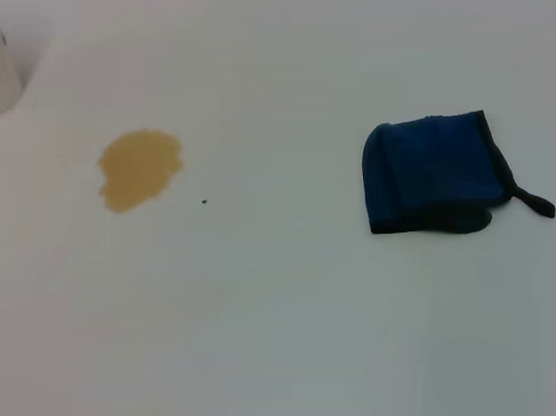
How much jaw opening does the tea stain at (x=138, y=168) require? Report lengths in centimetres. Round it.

8 cm

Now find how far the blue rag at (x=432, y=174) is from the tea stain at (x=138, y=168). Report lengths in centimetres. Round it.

Around 26 cm, point to point.

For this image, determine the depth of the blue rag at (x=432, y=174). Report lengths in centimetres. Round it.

I'd say 60 cm.

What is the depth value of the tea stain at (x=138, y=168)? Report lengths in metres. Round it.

The tea stain at (x=138, y=168) sits about 0.62 m away.

